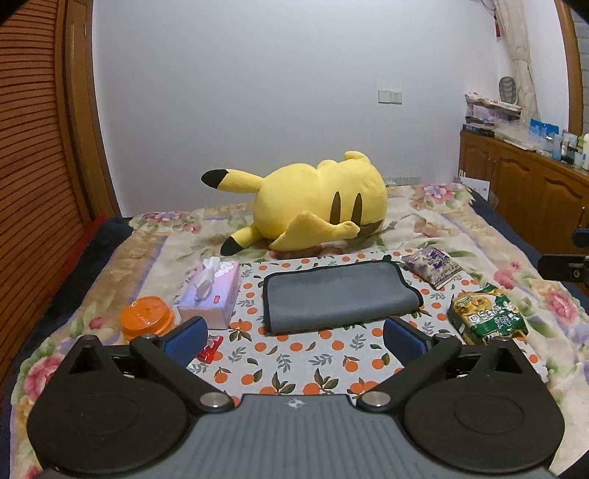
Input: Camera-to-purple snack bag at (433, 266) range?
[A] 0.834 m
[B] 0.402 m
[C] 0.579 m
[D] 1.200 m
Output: C
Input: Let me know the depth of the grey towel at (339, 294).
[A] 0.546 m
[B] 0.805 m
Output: A
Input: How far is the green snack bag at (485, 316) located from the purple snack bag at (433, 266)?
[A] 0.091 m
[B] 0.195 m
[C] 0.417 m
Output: B
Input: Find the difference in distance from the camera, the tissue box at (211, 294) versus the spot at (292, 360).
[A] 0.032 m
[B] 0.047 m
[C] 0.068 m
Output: C
